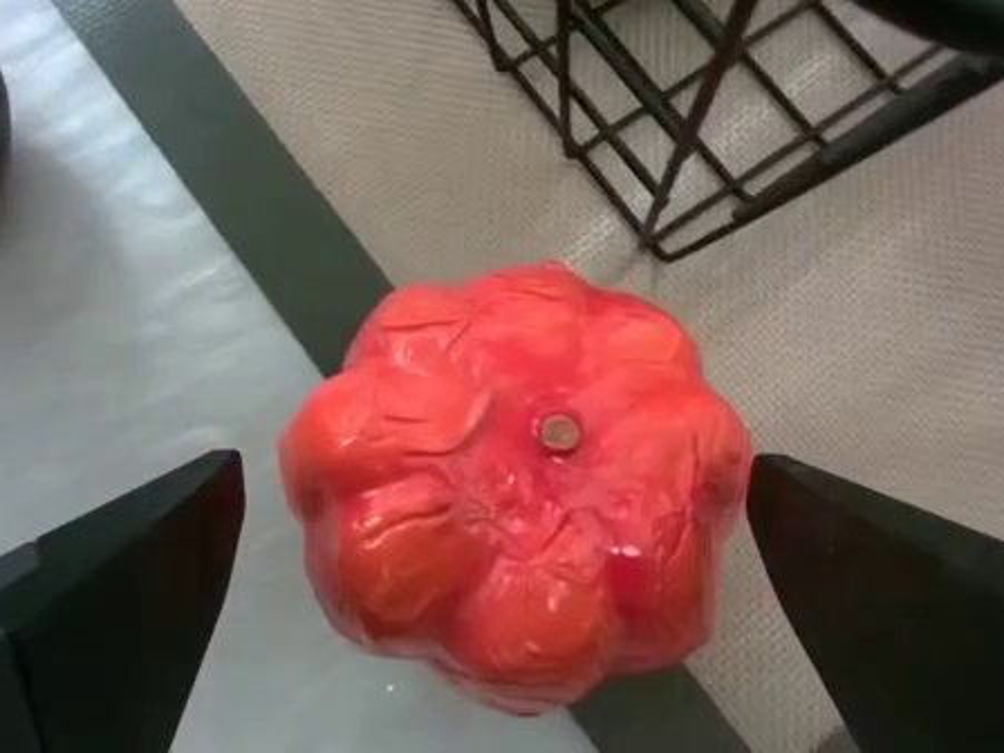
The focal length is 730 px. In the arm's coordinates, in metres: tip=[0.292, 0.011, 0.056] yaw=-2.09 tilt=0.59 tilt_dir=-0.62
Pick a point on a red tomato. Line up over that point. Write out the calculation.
Red tomato: at (514, 458)
Going straight down, the gripper lands at: (501, 482)
Gap right in the image ≈ 0.001 m
Gap up in the image ≈ 0.003 m
Image right, in the arm's axes = (cos(yaw), sin(yaw)) = (cos(-2.09), sin(-2.09)) = (-0.496, -0.868)
Image up, in the arm's axes = (-sin(yaw), cos(yaw)) = (0.868, -0.496)
Move = gap right * image right + gap up * image up = 0.001 * (-0.496, -0.868) + 0.003 * (0.868, -0.496) = (0.002, -0.002) m
New position = tip + move = (0.292, 0.011) + (0.002, -0.002) = (0.294, 0.009) m
Distance to move = sqrt(0.002^2 + (-0.002)^2) = 0.003 m
Already lined up (within 0.02 m)? 0.003 < 0.02, so yes
